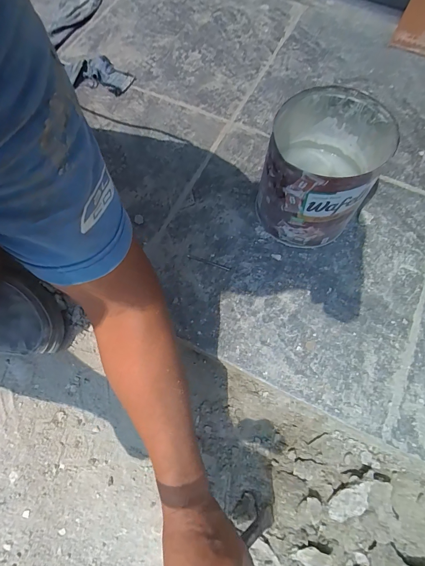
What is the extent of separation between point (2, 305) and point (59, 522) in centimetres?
31.8

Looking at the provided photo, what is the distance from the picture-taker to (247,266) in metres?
0.482

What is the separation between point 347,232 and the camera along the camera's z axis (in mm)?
500

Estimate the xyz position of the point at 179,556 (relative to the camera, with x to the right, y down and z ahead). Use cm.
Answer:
(-3.2, 26.0, 30.0)

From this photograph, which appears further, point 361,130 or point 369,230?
point 369,230

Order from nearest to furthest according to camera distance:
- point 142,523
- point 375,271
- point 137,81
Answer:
point 142,523
point 375,271
point 137,81

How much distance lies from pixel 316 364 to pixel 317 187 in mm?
232

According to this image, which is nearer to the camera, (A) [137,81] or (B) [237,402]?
(B) [237,402]

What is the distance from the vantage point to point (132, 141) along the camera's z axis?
581 millimetres

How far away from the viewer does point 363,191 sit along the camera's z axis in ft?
1.252

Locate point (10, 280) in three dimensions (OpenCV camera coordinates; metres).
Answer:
(-0.305, -0.004, 0.476)

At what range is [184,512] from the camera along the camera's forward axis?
319 millimetres

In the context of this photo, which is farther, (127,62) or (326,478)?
(127,62)

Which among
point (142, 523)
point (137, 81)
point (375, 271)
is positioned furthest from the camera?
point (137, 81)

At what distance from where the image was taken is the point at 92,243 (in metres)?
0.230

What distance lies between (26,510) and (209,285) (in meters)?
0.410

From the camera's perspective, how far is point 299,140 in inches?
18.65

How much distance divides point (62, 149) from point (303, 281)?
37.3 centimetres

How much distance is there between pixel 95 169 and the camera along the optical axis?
21.4 centimetres

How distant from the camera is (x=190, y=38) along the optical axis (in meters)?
0.693

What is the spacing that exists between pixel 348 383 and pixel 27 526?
1.597 ft

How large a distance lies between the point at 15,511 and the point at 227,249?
48.4cm

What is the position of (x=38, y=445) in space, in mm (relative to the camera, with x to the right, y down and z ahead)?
(-257, 240, 464)
